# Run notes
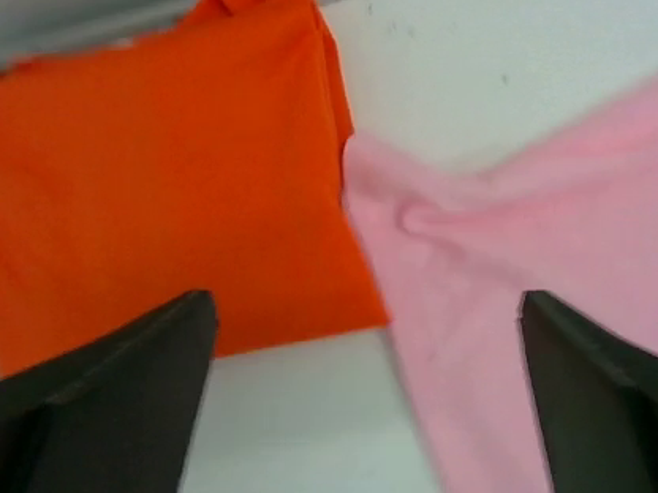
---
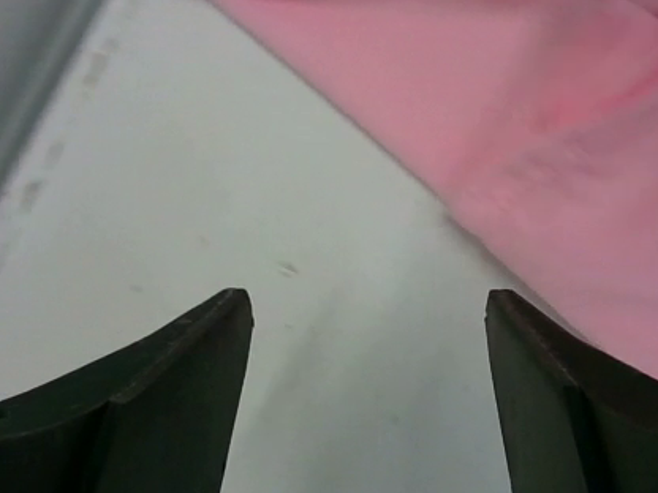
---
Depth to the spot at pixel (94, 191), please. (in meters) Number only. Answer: 0.324
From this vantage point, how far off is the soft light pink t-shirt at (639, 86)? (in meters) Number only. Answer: 0.235
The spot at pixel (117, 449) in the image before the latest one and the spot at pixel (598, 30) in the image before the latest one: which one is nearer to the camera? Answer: spot at pixel (117, 449) in the image before the latest one
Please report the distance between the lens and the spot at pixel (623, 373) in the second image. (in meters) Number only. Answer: 0.088
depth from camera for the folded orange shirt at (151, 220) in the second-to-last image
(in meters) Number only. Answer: 0.344
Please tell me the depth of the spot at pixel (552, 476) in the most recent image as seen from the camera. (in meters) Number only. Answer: 0.088
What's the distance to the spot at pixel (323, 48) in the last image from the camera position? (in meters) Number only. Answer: 0.282
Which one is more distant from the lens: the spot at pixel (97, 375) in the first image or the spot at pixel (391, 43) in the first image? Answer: spot at pixel (391, 43) in the first image
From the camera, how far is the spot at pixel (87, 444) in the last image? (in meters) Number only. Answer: 0.077
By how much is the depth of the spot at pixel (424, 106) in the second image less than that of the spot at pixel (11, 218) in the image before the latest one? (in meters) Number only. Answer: 0.111
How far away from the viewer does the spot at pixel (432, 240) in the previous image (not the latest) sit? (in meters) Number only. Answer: 0.341
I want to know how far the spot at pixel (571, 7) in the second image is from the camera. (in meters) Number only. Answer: 0.244
